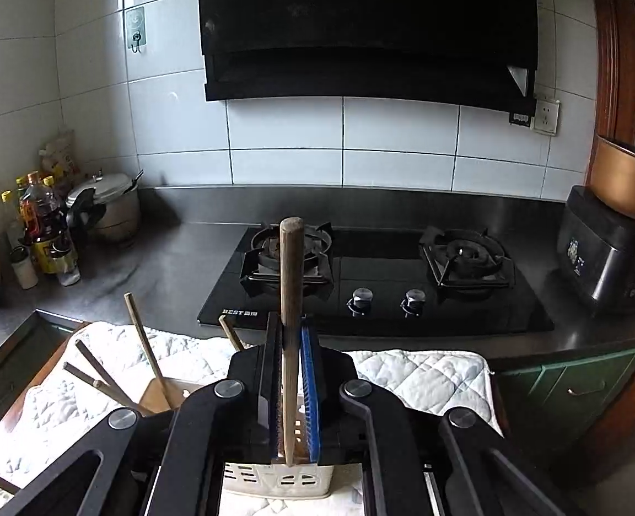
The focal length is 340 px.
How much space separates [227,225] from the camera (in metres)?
1.016

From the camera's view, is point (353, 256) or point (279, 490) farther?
point (353, 256)

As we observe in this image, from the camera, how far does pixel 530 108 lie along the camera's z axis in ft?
2.406

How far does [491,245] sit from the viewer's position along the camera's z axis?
2.592 ft

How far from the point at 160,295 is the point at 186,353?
0.768 ft

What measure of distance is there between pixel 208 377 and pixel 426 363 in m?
0.349

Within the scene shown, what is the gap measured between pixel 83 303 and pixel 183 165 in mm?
533

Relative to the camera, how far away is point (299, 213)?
39.40 inches

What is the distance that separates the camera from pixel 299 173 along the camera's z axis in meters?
0.967

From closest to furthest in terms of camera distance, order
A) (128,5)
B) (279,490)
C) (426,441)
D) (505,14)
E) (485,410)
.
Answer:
(426,441), (279,490), (485,410), (505,14), (128,5)

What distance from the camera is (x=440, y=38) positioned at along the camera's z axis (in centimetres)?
66.1

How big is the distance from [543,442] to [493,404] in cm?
56.6

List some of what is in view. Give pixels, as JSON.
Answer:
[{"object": "rice cooker", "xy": [613, 250]}, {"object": "black gas hob", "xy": [376, 283]}]

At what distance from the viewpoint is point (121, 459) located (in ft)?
0.170

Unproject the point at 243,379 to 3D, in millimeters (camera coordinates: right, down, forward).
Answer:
(-20, 33, 87)

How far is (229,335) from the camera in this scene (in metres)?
0.284

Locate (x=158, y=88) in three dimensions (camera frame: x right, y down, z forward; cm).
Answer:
(-47.4, -51.2, 85.1)

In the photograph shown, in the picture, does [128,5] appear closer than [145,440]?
No
